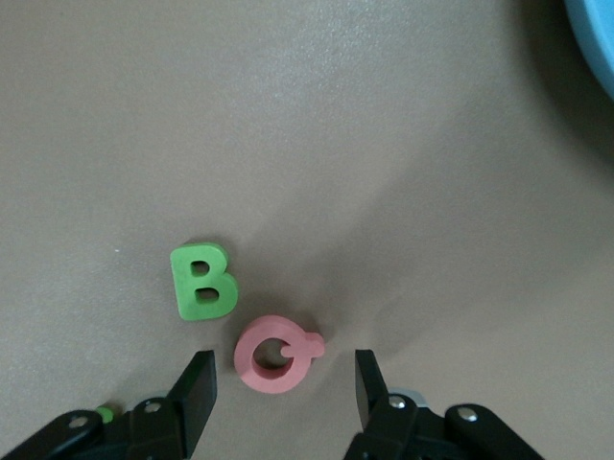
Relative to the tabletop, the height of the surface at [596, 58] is 2.5 cm.
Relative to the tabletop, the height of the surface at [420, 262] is 0.0 cm.
